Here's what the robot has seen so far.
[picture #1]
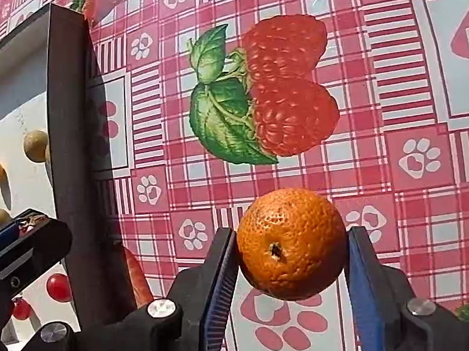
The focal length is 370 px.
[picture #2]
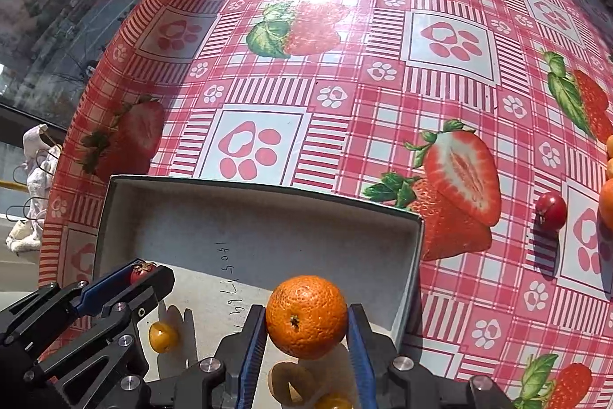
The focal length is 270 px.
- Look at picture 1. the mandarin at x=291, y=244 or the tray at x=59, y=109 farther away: The tray
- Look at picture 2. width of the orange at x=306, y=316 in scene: 3.4 centimetres
